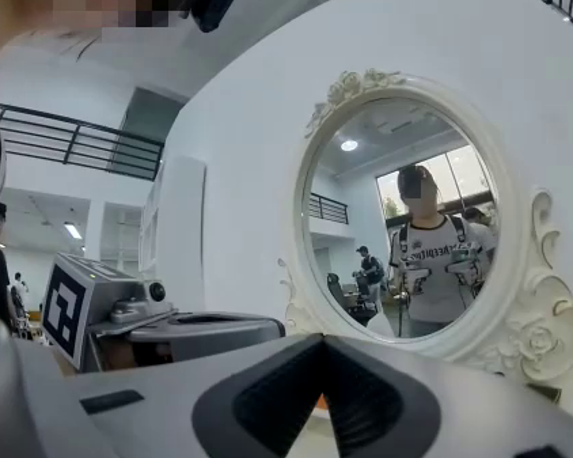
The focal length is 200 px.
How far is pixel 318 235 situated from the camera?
543mm

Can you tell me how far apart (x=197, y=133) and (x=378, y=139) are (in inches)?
64.76

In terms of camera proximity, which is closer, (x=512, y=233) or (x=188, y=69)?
(x=512, y=233)

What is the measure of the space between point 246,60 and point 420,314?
5.316 ft

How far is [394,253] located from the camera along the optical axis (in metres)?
0.390

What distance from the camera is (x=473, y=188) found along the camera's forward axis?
0.265 m

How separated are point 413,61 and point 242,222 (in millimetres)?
738

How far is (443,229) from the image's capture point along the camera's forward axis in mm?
313

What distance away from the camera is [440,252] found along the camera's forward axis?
314mm

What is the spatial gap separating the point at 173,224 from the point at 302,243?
85.3 centimetres

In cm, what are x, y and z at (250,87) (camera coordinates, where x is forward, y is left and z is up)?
(97.1, 21.3, 73.3)

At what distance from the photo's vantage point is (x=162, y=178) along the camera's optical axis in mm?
1129

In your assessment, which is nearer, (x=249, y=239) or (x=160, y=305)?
(x=160, y=305)

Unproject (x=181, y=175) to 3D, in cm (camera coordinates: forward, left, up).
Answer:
(117.2, 62.6, 30.6)

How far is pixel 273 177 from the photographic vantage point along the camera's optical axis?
2.249ft

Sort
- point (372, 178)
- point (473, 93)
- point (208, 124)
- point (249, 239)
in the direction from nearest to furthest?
point (473, 93) < point (372, 178) < point (249, 239) < point (208, 124)

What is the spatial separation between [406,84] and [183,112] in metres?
3.091

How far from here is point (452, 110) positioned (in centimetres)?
26.5

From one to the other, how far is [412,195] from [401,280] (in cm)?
18.2

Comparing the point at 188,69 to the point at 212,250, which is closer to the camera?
the point at 212,250

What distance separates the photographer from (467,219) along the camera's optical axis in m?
0.274

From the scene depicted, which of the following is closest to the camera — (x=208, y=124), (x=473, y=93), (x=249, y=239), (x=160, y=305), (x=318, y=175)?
(x=160, y=305)

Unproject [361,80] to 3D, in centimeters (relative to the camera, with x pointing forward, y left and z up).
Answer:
(40.5, -16.5, 35.7)
